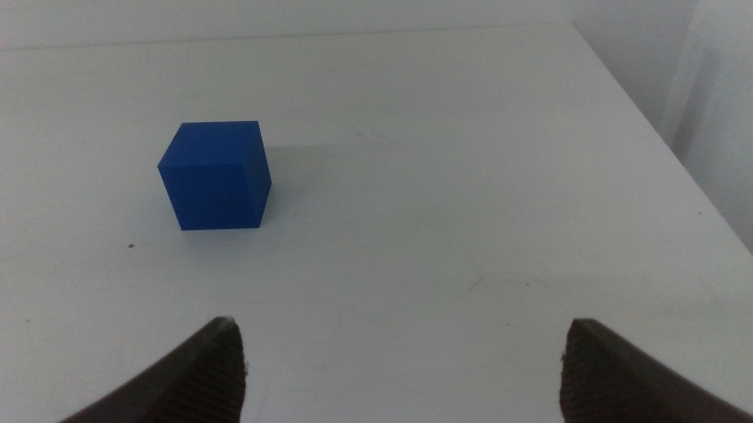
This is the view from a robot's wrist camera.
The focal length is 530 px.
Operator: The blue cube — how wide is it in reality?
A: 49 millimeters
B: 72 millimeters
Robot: B
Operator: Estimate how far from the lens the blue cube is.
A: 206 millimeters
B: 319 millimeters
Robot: B
